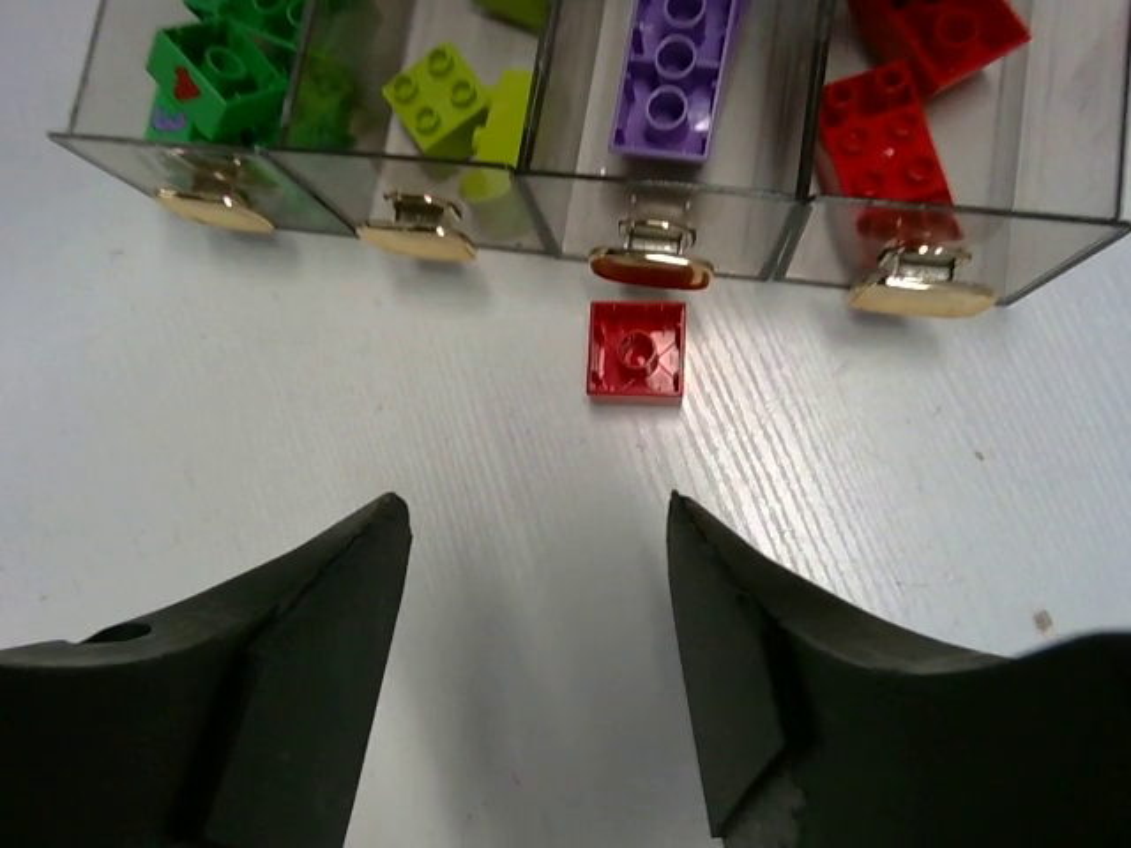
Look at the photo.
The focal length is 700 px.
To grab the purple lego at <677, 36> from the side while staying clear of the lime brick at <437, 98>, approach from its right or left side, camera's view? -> Right.
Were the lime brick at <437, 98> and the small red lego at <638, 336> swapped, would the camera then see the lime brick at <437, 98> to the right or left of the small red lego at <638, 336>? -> Right.
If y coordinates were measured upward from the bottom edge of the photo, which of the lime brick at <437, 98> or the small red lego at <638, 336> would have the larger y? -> The lime brick.
